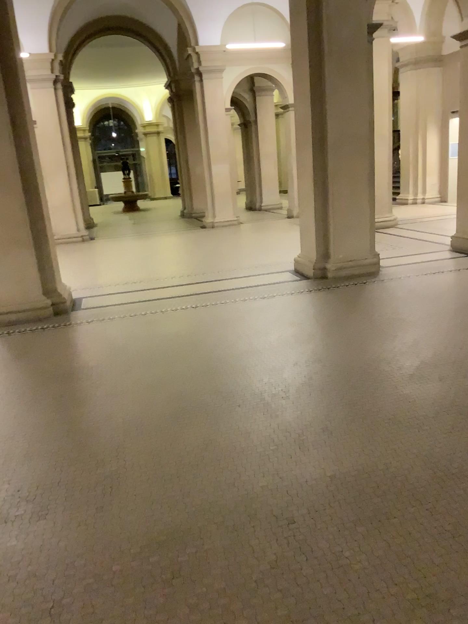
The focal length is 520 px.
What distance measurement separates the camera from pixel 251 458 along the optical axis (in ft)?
9.58

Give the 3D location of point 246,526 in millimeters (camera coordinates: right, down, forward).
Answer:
(60, 1005, 2354)

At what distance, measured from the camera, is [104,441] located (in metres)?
3.24

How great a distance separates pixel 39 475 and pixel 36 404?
102 centimetres

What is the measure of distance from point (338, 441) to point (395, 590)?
1.11m

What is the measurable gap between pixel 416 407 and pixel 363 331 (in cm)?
156

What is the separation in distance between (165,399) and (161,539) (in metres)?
1.52

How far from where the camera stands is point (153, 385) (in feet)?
13.4

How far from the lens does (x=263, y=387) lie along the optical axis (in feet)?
12.6

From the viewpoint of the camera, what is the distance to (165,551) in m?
2.24

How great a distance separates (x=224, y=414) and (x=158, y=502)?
3.21 feet

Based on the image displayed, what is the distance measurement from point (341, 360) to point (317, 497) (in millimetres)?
1809

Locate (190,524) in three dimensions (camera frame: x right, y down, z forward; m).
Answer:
(-0.20, 1.01, 2.40)

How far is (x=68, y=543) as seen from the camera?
2.34m

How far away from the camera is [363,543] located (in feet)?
7.18

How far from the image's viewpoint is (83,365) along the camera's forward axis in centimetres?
462

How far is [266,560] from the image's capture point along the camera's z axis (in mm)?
2139

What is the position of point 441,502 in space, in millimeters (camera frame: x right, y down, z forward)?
(969, 917, 2412)
